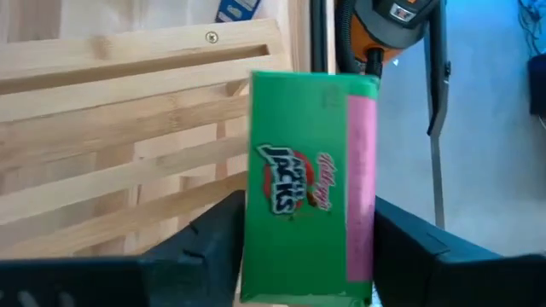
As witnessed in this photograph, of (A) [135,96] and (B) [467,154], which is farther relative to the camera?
(B) [467,154]

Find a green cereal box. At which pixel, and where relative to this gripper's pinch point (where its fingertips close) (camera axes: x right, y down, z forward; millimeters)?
[309,184], offset (-2, -10, -29)

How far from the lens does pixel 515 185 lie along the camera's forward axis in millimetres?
1999

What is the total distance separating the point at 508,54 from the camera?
217.8cm

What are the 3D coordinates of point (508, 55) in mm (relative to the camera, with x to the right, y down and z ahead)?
(1821, -778, 2174)

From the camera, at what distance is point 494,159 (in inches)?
76.62

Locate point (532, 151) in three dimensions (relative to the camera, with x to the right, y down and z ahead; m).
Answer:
(1.977, -0.020, 2.131)

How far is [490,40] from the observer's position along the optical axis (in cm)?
211.5

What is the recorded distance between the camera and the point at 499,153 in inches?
77.77

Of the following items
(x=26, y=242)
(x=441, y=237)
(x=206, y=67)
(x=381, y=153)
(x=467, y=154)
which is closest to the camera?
(x=441, y=237)

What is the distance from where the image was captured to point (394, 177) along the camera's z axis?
1.56 meters

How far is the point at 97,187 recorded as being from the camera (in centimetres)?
16.4

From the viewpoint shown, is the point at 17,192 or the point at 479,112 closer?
the point at 17,192

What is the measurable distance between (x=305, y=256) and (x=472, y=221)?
2152 millimetres

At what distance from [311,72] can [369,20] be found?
76.1 cm

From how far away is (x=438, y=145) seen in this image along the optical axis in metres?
1.75

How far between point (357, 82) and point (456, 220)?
79.91 inches

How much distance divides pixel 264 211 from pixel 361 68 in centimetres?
119.5
